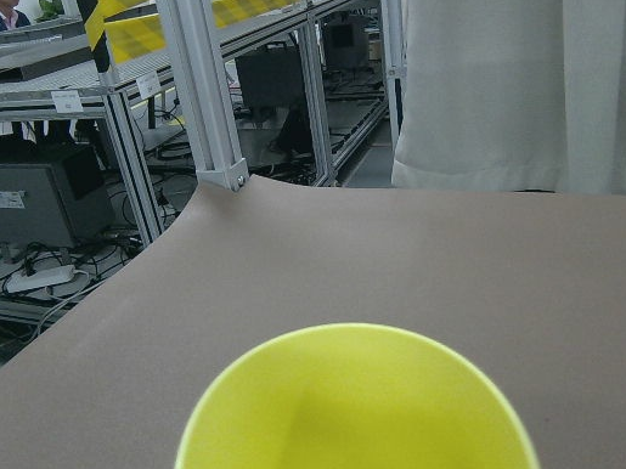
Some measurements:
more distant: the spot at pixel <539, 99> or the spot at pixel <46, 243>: the spot at pixel <46, 243>
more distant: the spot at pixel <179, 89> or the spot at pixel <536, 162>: the spot at pixel <536, 162>
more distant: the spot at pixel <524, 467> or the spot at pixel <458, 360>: the spot at pixel <458, 360>
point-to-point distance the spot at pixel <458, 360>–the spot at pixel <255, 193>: 360 mm
